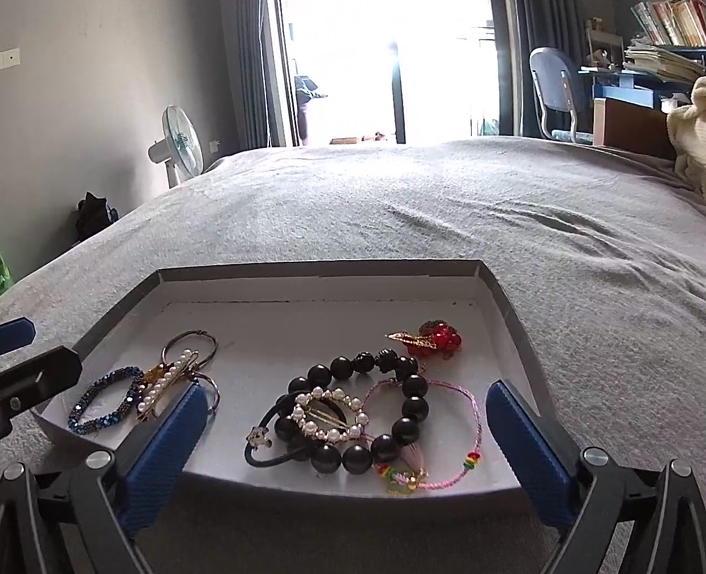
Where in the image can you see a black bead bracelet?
[364, 405]

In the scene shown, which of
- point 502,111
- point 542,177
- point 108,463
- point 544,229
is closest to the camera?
point 108,463

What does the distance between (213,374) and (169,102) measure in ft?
7.031

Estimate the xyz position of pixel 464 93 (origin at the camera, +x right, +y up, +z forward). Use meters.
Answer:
(0.835, 1.433, 2.205)

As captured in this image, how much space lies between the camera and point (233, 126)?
94.90 inches

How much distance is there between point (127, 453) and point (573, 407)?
0.217 m

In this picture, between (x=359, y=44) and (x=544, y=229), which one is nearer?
(x=544, y=229)

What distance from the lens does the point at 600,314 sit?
0.784 feet

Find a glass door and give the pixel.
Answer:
(387, 31)

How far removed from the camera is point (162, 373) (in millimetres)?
211

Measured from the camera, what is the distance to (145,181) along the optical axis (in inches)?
63.84

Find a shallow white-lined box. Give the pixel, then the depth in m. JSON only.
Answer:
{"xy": [325, 280], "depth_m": 0.284}

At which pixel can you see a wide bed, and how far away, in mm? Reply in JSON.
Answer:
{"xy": [460, 212], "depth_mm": 459}

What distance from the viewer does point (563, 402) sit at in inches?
6.83

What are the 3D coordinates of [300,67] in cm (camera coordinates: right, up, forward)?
(-44.0, 190.9, 258.0)

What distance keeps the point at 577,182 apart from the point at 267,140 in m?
2.224

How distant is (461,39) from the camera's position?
1.965 metres

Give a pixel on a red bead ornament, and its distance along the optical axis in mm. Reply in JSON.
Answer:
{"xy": [435, 339], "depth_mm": 217}

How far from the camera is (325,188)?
603 mm

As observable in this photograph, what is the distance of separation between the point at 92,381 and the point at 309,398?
0.172 meters

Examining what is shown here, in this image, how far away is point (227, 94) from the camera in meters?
2.259

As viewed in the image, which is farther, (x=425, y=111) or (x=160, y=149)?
(x=425, y=111)
